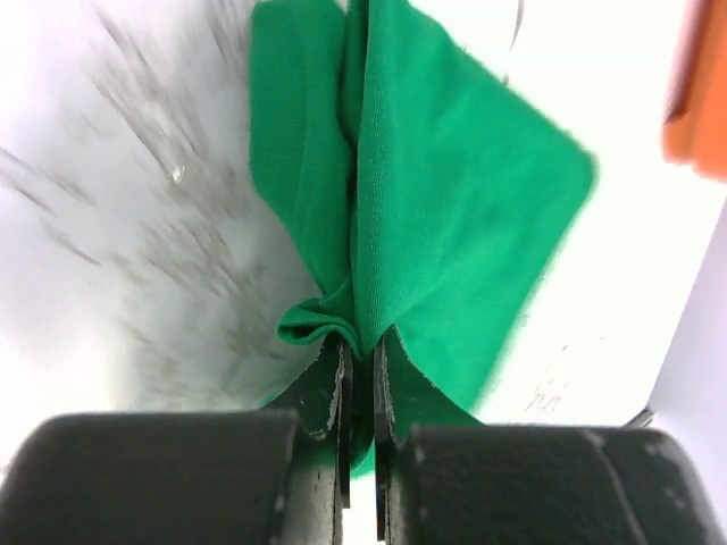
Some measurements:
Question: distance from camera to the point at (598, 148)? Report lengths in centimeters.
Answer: About 33.4 centimeters.

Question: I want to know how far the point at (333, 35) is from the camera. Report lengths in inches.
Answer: About 6.5 inches.

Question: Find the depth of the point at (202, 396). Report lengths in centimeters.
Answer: About 19.5 centimeters.

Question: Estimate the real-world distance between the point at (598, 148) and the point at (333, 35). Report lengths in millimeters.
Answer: About 252 millimeters.

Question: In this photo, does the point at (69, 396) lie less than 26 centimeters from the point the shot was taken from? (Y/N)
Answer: Y.

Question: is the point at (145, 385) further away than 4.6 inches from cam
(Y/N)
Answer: Y.

